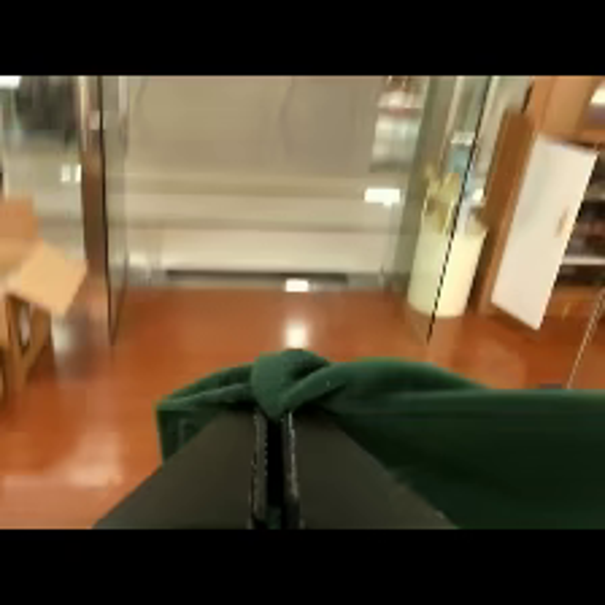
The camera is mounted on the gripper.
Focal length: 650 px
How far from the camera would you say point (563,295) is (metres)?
2.54 metres
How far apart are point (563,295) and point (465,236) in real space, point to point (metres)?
0.49 metres
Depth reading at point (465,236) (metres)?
2.41 metres
